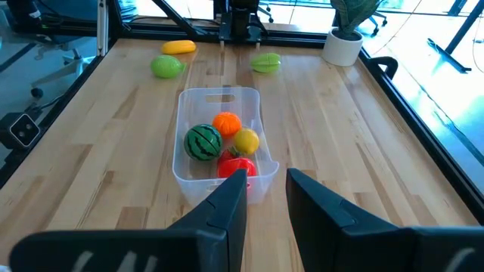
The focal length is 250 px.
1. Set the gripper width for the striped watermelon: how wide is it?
2.4 in
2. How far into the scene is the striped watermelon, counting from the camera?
15.2 in
